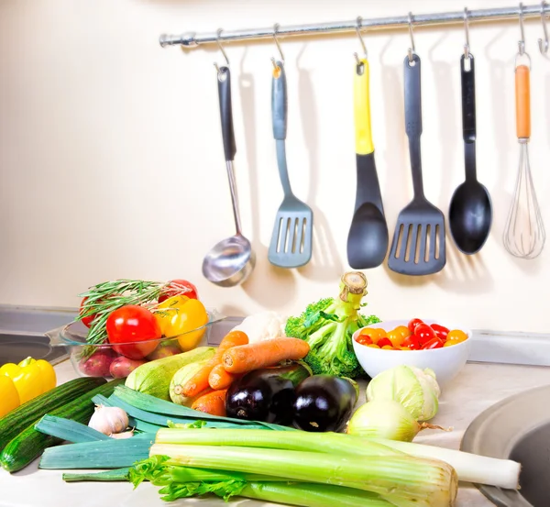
what's the real distance the grey slotted spatula located at x=419, y=212 to the black solid spoon located at x=368, y=186
[m] Format: JSON
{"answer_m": 0.08}

How long do you think the ladle located at x=236, y=246 is? [m] Format: JSON
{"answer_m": 0.33}

